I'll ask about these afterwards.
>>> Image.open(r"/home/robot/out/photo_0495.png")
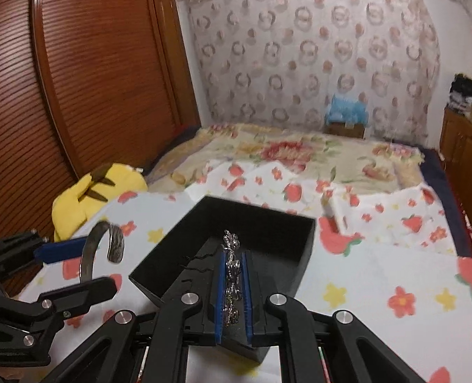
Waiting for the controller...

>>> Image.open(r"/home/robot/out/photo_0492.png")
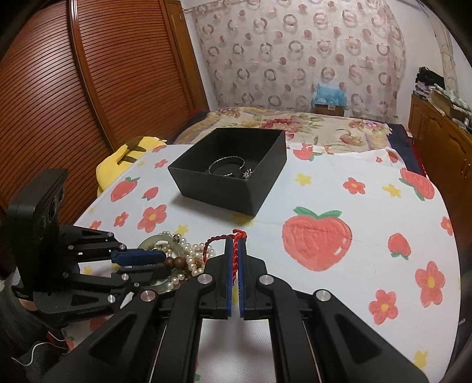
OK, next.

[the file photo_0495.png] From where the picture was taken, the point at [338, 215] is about 55cm away.
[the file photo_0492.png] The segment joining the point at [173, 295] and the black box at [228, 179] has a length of 14cm.
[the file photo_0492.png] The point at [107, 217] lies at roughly 29cm from the camera.
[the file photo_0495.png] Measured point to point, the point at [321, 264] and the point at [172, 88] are 127cm apart.
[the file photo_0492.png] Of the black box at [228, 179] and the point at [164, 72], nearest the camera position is the black box at [228, 179].
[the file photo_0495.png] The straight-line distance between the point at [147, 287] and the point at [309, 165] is 89cm.
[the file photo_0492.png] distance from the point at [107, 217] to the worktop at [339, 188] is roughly 40cm
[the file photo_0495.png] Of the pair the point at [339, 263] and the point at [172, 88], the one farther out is the point at [172, 88].
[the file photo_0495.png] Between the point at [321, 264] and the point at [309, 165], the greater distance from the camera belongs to the point at [309, 165].
